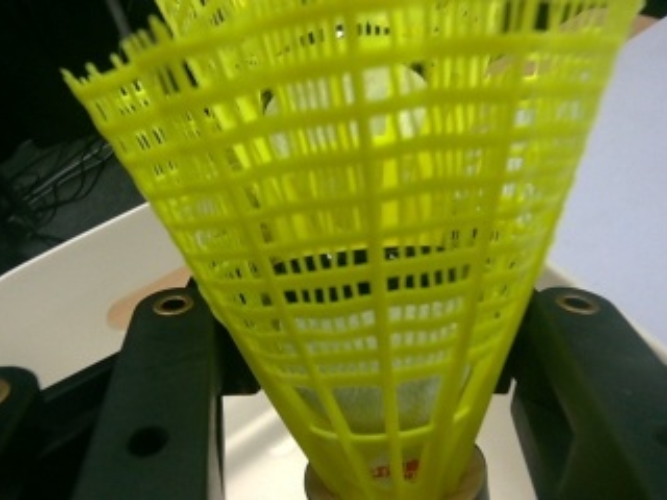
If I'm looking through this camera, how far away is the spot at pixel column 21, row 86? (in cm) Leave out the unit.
122.1
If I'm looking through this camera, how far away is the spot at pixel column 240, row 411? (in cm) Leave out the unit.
26.2
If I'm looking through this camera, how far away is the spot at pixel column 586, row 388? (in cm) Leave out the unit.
6.2
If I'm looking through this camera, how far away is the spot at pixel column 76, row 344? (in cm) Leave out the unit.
19.2
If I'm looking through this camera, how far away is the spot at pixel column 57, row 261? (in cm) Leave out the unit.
17.1
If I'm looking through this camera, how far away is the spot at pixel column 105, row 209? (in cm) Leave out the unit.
139.6
